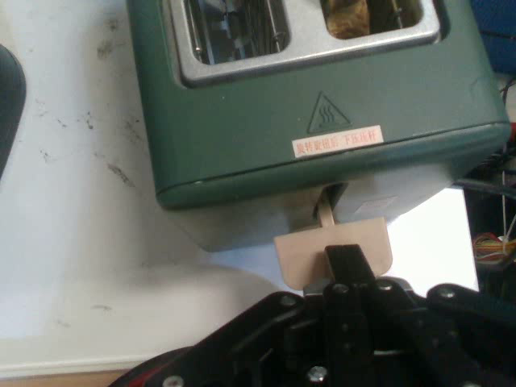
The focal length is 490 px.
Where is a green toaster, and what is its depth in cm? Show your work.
Position in the image: (272, 113)
Opposite edges: (147, 129), (492, 75)
Size in pixels = sqrt((492 - 147)^2 + (129 - 75)^2) = 349 px
Actual size ≈ 12.2 cm
Distance from the camera = focal length * actual size / size in pixels = 490 * 12.2 / 349 = 17.1 cm
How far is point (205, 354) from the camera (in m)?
0.113
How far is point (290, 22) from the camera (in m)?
0.176
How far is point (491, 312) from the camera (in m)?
0.128
